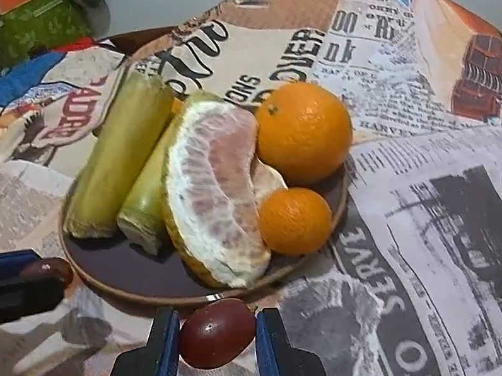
Of the peeled pomelo wedge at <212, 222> or the bigger orange at <306, 131>, which would a left-moving sweep hit last?
Answer: the peeled pomelo wedge
Cropping steadily from the right border, which object starts losing pixels first: the bigger orange at <306, 131> or the peeled pomelo wedge?
Answer: the bigger orange
